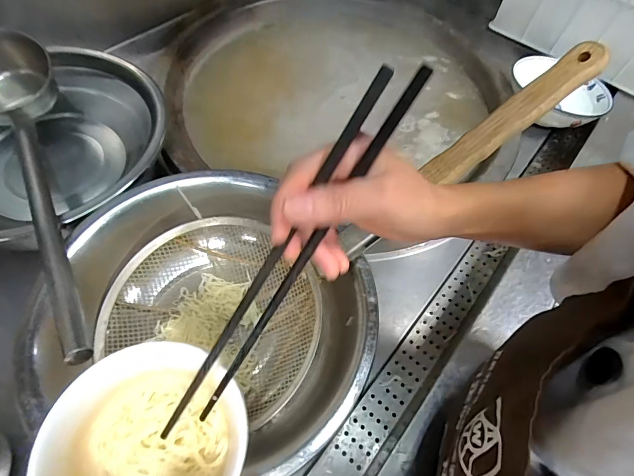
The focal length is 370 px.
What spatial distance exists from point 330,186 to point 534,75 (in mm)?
867

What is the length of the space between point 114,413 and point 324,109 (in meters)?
0.676

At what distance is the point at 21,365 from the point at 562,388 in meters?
0.478

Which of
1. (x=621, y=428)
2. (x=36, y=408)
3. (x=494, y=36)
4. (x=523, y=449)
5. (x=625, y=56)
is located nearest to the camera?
(x=621, y=428)

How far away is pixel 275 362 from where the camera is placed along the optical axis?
0.481 meters

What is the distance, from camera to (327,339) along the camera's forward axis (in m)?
0.464

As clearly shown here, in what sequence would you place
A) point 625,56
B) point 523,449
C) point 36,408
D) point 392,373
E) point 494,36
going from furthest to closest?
1. point 494,36
2. point 625,56
3. point 392,373
4. point 36,408
5. point 523,449

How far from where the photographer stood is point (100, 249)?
0.475 metres

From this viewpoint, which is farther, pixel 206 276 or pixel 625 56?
pixel 625 56

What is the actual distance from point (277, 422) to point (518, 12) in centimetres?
96.0

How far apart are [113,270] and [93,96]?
34.5cm

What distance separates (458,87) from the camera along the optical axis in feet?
2.716

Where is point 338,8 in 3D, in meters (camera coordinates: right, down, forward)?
(0.053, -0.560, 0.908)

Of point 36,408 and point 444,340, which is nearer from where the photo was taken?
point 36,408

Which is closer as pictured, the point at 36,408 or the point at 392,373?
the point at 36,408

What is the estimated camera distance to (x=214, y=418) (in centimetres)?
29.0

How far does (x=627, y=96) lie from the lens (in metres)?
0.798

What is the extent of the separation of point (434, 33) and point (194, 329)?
0.870m

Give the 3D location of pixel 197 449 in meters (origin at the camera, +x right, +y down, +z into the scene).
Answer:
(-0.090, 0.159, 0.280)

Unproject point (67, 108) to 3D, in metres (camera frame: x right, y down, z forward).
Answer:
(-0.440, -0.227, 0.653)

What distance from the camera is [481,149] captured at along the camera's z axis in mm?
396

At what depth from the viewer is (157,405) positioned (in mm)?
294

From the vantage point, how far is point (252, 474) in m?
0.346
